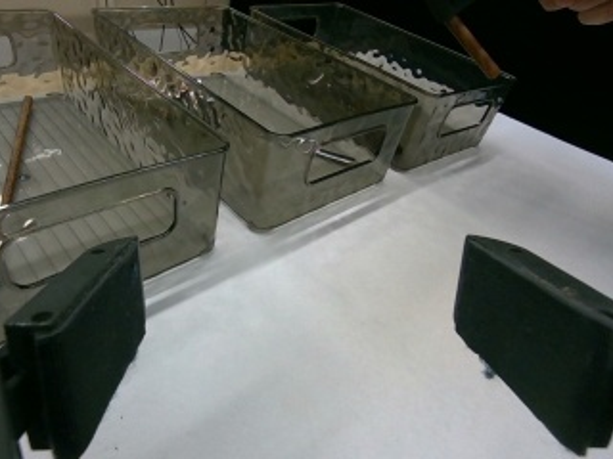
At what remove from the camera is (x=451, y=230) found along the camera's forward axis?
1.122 feet

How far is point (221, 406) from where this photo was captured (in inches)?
7.40

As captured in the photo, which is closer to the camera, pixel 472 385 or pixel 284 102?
pixel 472 385

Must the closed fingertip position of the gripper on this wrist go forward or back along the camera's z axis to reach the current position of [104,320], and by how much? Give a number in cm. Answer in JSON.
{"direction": "back", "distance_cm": 3.8}

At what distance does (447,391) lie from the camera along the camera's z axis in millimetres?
224

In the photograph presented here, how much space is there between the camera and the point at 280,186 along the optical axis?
0.270 m

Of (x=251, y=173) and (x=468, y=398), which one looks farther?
(x=251, y=173)

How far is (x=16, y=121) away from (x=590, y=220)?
1.698ft

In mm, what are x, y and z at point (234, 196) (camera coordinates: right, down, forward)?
(-51, -24, 289)

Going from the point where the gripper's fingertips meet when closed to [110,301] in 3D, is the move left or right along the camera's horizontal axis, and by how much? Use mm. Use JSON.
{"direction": "left", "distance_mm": 38}

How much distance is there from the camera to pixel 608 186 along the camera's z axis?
0.479 metres

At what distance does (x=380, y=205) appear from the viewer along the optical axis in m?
0.348

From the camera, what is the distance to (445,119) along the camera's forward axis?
38.9 centimetres

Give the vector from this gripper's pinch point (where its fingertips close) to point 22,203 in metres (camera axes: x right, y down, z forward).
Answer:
(-0.110, -0.018, 0.038)

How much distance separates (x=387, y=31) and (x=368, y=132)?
268mm

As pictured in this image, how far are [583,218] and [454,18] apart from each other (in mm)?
217

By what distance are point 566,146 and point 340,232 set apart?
40.1cm

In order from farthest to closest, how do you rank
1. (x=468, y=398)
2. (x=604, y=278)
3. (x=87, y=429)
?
(x=604, y=278) → (x=468, y=398) → (x=87, y=429)

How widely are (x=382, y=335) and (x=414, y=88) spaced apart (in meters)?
0.221

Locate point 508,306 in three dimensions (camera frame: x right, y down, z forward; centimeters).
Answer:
(4.0, 1.5, 8.6)

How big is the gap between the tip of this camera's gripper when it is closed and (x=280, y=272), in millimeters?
152

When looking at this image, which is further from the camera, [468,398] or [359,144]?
[359,144]

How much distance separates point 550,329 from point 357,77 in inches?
12.94

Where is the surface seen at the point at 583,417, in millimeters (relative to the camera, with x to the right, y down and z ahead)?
(45, 31, 72)

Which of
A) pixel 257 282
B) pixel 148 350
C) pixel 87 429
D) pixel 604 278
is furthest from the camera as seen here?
pixel 604 278

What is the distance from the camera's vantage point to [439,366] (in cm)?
23.5

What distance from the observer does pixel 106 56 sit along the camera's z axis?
285 mm
